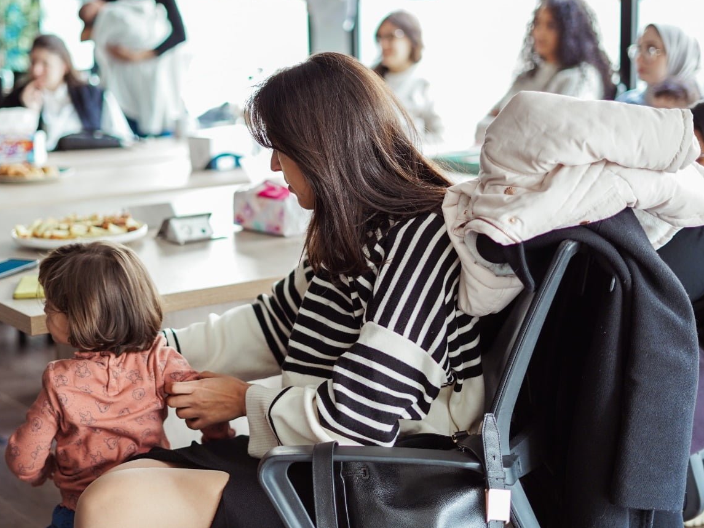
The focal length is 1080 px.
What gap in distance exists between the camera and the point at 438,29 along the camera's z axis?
6.23m

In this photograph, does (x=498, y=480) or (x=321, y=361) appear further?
(x=321, y=361)

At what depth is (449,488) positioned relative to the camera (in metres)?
1.36

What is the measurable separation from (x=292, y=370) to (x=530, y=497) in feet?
1.27

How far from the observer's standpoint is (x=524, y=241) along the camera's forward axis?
1.30 m

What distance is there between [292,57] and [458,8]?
131 cm

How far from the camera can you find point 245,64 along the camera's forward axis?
755cm

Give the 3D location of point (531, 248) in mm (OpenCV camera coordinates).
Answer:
(218, -19, 1330)

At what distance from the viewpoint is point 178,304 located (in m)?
1.95

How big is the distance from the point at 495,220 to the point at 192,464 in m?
0.59

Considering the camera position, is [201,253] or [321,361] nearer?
[321,361]

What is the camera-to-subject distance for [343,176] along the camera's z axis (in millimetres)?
1483

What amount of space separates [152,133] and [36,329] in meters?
3.77

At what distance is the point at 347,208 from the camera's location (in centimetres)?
148

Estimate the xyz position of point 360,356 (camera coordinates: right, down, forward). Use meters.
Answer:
(0.01, 0.12, 1.41)

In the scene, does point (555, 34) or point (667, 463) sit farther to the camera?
point (555, 34)

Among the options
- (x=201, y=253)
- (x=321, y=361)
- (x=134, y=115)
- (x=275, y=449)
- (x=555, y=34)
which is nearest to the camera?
(x=275, y=449)

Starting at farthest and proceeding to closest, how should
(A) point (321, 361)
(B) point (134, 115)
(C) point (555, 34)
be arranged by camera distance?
(B) point (134, 115), (C) point (555, 34), (A) point (321, 361)

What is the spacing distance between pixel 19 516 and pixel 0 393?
993mm

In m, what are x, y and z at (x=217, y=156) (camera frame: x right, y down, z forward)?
(-0.44, -0.35, 3.49)

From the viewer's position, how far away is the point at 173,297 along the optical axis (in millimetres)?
1934

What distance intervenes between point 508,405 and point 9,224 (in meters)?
1.63

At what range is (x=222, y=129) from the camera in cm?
378
